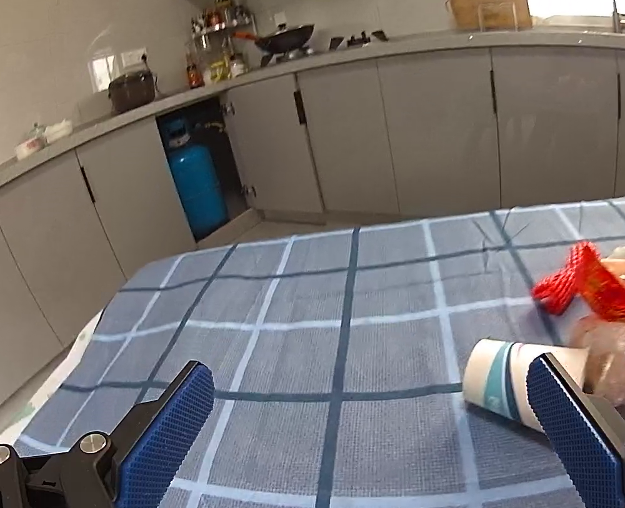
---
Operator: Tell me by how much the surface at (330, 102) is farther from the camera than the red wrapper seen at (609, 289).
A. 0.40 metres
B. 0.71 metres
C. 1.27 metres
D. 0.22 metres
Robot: C
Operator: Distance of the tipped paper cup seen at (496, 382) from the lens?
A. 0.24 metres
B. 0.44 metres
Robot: A
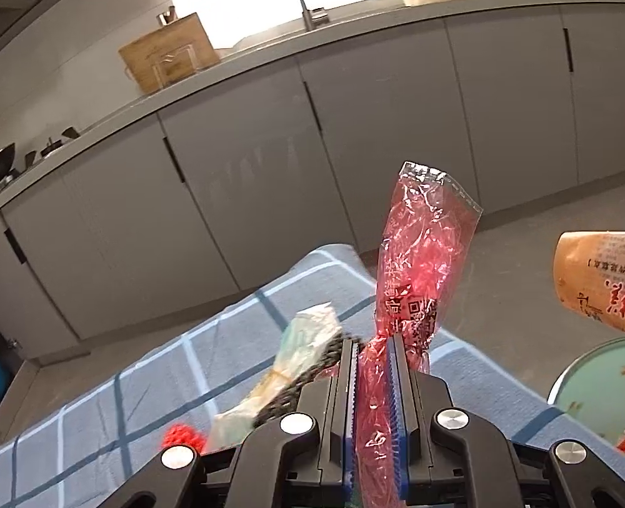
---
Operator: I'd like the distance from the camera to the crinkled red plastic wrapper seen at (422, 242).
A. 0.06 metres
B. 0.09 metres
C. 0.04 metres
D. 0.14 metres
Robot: D
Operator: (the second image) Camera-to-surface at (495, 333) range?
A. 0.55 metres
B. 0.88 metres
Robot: B
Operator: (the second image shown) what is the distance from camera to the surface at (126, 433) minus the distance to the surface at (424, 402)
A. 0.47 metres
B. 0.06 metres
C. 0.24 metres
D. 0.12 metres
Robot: C
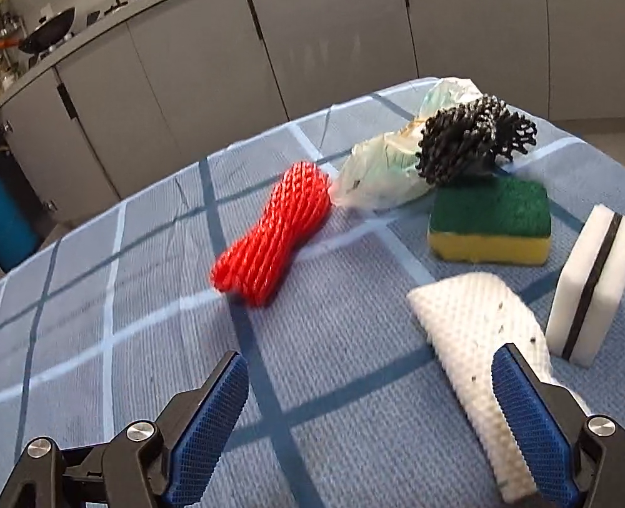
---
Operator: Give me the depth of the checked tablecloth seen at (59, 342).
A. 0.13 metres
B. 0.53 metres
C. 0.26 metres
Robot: C
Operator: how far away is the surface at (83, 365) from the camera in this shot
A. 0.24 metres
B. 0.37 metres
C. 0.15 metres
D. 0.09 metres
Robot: A
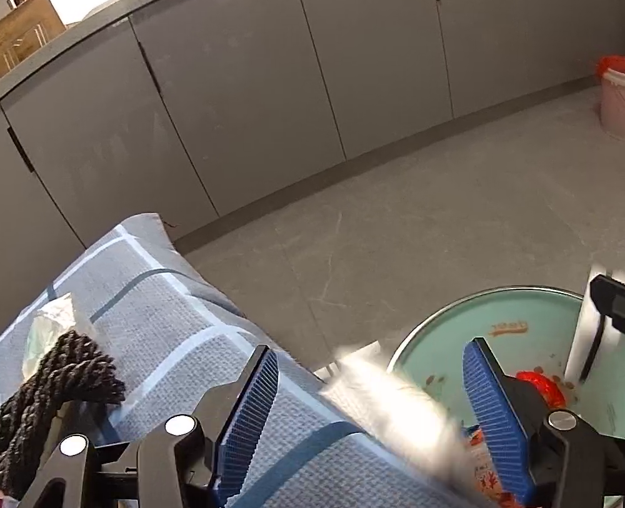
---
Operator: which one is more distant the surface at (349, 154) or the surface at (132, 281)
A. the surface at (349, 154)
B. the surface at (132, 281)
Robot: A
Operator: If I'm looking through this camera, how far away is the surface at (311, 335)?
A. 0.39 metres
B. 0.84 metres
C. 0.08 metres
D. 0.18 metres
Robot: B
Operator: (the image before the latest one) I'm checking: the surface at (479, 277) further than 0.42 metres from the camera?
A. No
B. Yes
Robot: A
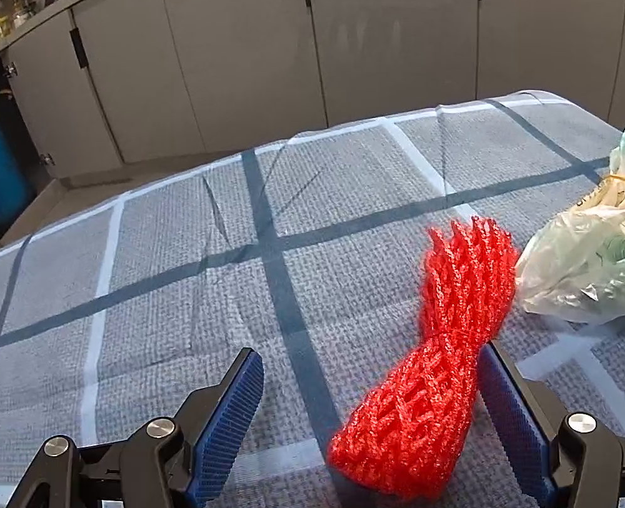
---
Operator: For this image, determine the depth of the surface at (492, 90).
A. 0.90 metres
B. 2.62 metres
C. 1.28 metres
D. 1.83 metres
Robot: A
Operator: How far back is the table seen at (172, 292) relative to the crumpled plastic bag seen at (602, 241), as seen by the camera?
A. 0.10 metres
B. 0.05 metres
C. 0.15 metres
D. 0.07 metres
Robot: D
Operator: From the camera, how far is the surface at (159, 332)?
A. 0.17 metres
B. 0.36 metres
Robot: A
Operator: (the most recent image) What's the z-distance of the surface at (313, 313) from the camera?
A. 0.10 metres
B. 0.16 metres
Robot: B
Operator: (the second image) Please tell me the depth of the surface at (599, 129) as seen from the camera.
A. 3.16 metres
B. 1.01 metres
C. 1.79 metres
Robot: B
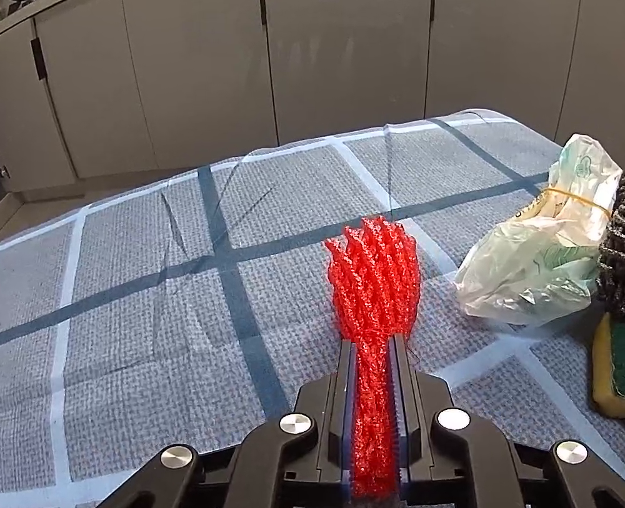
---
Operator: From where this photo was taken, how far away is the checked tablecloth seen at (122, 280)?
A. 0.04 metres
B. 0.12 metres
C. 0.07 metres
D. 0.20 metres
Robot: D
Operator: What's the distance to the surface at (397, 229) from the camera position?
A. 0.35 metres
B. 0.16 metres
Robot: B
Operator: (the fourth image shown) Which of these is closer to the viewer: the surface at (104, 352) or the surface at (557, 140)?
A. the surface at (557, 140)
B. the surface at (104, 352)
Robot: B
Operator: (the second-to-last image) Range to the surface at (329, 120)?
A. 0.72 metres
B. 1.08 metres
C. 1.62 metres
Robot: B
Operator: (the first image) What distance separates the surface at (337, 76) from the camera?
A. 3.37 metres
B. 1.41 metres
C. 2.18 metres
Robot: B
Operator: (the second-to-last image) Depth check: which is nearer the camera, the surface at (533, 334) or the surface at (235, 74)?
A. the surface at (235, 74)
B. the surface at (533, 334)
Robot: B
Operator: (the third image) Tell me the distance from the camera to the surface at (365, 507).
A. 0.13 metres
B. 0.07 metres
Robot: A
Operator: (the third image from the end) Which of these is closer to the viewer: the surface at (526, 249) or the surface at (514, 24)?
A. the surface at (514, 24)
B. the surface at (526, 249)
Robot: B
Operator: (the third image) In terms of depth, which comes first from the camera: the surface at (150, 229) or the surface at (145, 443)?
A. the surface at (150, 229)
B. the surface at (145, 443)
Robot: B
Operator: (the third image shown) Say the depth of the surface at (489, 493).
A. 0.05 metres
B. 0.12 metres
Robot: B
